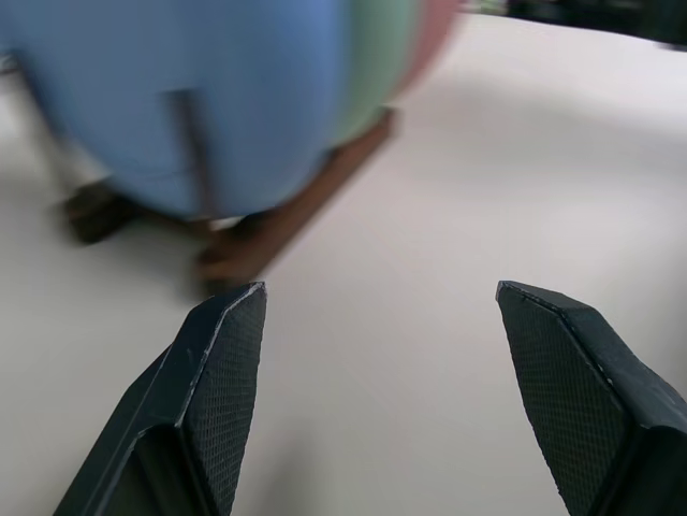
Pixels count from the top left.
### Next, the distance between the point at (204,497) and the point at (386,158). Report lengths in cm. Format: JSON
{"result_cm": 27.8}

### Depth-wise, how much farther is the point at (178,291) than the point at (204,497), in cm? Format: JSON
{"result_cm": 14.8}

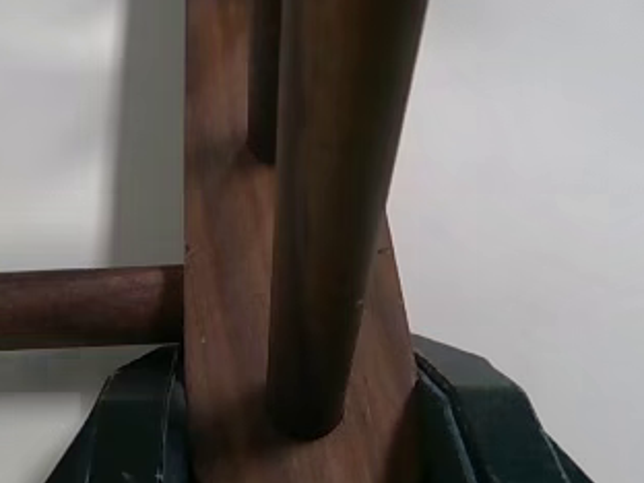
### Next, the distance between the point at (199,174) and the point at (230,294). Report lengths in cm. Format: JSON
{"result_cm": 1.9}

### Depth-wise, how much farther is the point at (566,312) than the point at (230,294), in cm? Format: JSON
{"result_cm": 2.7}

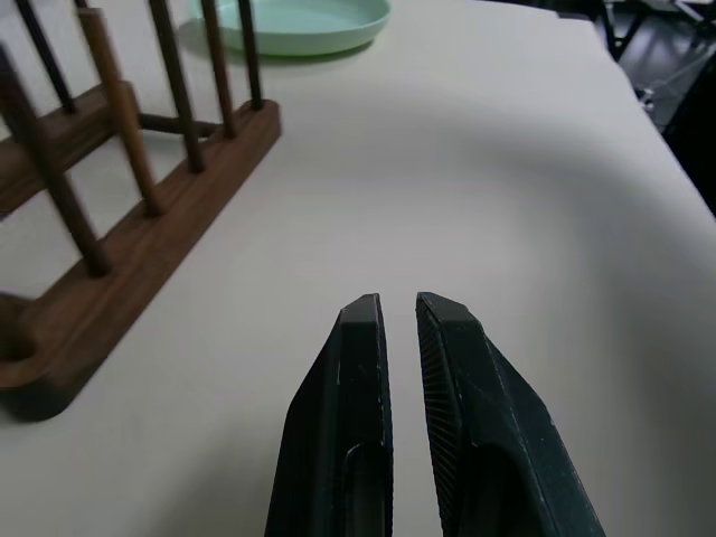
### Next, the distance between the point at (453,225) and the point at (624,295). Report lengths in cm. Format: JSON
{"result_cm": 8.5}

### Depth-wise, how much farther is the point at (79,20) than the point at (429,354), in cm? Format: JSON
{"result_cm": 5.7}

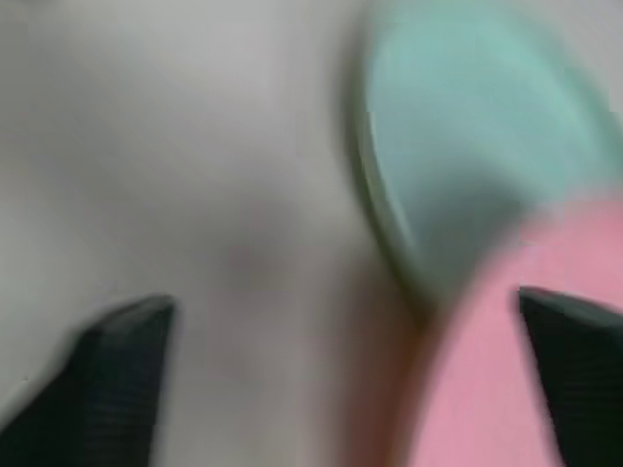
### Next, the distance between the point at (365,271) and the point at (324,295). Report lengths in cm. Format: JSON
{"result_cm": 2.2}

